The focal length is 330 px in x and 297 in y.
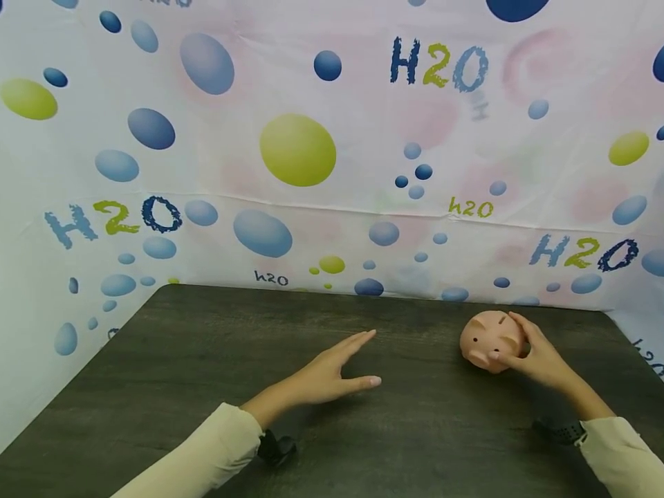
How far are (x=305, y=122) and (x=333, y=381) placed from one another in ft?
1.368

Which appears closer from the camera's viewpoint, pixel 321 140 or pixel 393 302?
pixel 321 140

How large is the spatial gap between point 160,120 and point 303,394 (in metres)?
0.509

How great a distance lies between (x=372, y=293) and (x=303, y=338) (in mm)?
195

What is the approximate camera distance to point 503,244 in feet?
1.931

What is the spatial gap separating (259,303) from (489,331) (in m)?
0.466

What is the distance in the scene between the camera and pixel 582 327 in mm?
626

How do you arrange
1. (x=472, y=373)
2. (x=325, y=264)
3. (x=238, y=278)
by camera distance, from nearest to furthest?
(x=472, y=373) → (x=325, y=264) → (x=238, y=278)

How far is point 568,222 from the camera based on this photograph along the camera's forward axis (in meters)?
0.536

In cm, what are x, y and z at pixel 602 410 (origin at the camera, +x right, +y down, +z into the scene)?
(34.4, 22.9, 37.3)

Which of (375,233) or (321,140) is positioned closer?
(321,140)

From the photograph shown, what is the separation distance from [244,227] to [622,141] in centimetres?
67.4

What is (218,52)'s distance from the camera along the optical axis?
1.516 feet

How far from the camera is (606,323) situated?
628 millimetres

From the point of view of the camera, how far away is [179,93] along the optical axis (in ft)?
1.728

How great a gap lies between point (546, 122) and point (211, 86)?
490 millimetres

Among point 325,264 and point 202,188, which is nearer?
point 202,188

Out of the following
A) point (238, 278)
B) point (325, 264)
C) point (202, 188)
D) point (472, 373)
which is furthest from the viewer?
point (238, 278)

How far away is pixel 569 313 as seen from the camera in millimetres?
664

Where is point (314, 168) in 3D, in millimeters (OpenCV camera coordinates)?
(-28, -149, 551)

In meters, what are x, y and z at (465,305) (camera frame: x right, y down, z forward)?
(0.300, 0.142, 0.698)

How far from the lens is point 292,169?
55.8cm

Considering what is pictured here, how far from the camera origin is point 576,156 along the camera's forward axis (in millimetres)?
467
